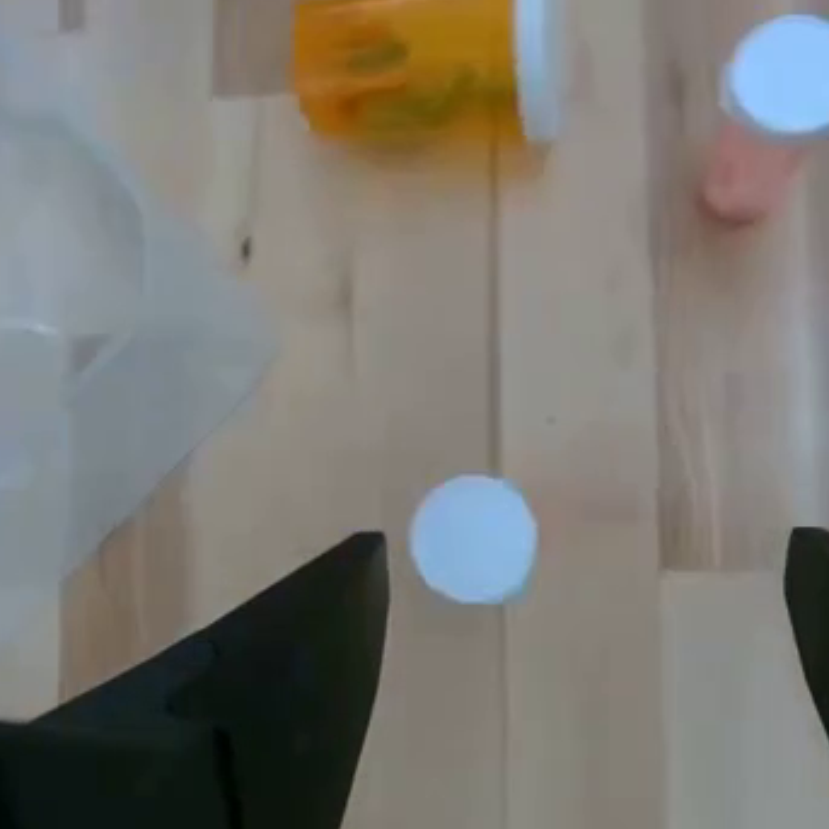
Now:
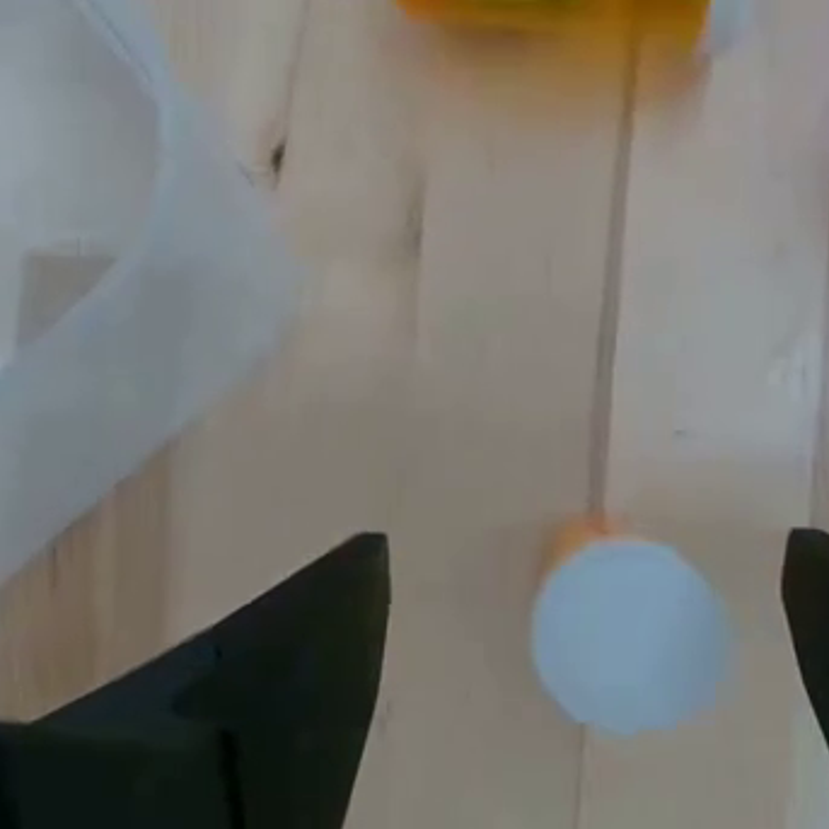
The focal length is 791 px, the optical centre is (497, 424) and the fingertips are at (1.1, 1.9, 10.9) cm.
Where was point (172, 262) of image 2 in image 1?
[171, 332]
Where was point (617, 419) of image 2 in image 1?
[506, 413]
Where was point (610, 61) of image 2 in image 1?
[478, 159]
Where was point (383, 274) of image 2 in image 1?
[327, 327]
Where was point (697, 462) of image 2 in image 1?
[568, 442]
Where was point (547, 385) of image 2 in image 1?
[452, 395]
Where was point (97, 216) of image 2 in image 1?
[116, 309]
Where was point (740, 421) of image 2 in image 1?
[598, 408]
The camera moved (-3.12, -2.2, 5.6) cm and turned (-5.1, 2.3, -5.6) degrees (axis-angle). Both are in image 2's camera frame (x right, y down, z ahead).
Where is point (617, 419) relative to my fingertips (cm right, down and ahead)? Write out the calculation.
In image 1: (506, 413)
Lens distortion: small
With the camera's turn undone = (506, 413) rotated by (5.1, -2.3, 5.6) degrees = (479, 342)
Parallax in x = 479 - 617 = -138 px
Pixels from centre = 479 - 497 = -18 px
Depth = (focal length × move right - pixels from centre × move ahead) / parallax = (791 × (-3.12) - (-18) × 5.6) / (-138) = (-2467.92 - (-100.8)) / (-138) = -2367.12 / (-138) = 17.2 cm
Right of the camera = (x - centre x) × depth / focal length = (617 - 497) × 17.2 / 791 = 2.6 cm
Down from the camera = (y - centre y) × depth / focal length = (419 - 424) × 17.2 / 791 = -0.1 cm
From the fingertips = (right, down, depth) - fingertips = (2.6, -0.1, 17.2) - (1.1, 1.9, 10.9) = (1.5, -2.0, 6.3) cm
Between the fingers? no
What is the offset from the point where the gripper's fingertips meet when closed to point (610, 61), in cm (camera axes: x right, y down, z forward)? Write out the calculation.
In image 1: (478, 159)
Lens distortion: small
With the camera's turn undone = (478, 159) rotated by (5.1, -2.3, 5.6) degrees = (475, 76)
Parallax in x = 475 - 610 = -135 px
Pixels from centre = 475 - 497 = -22 px
Depth = (focal length × move right - pixels from centre × move ahead) / parallax = (791 × (-3.12) - (-22) × 5.6) / (-135) = (-2467.92 - (-123.2)) / (-135) = -2344.72 / (-135) = 17.4 cm
Right of the camera = (x - centre x) × depth / focal length = (610 - 497) × 17.4 / 791 = 2.5 cm
Down from the camera = (y - centre y) × depth / focal length = (61 - 424) × 17.4 / 791 = -8.0 cm
From the fingertips = (right, down, depth) - fingertips = (2.5, -8.0, 17.4) - (1.1, 1.9, 10.9) = (1.4, -9.9, 6.5) cm
Between the fingers? no
